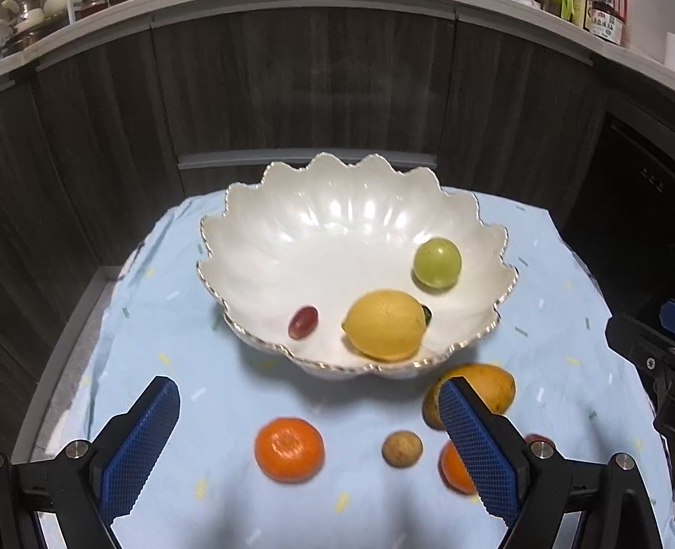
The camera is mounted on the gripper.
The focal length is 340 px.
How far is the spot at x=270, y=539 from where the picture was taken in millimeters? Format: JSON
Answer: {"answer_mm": 164}
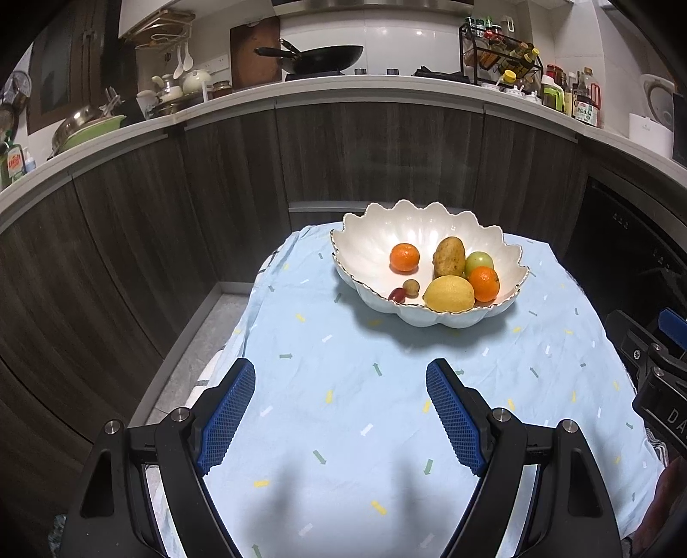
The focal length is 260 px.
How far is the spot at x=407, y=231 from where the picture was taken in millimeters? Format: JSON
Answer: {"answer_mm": 449}
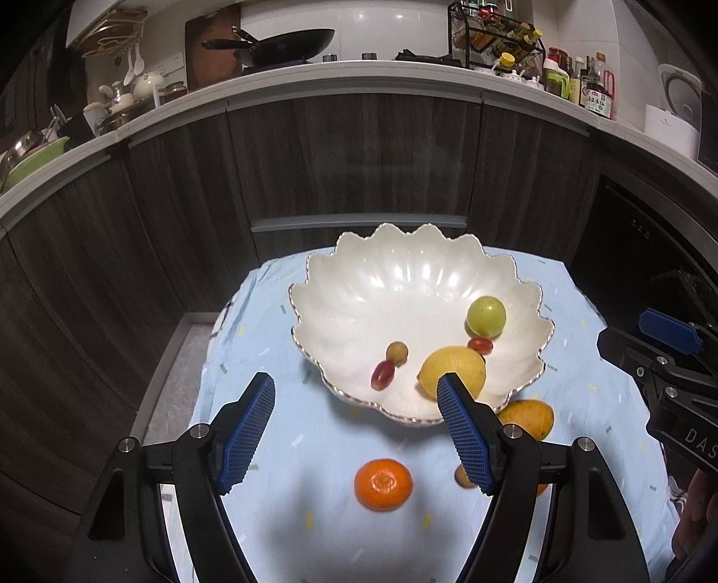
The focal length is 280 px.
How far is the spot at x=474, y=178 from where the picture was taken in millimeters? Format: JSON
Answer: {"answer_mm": 590}
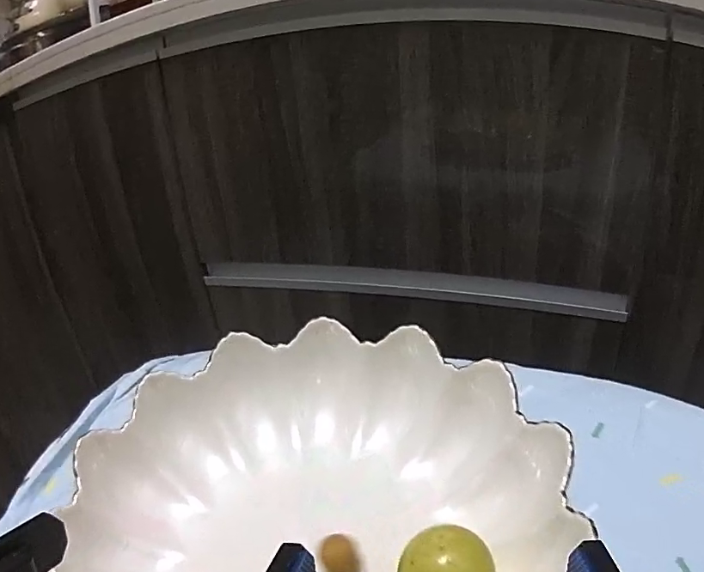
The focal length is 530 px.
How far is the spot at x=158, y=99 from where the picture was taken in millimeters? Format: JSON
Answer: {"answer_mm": 653}
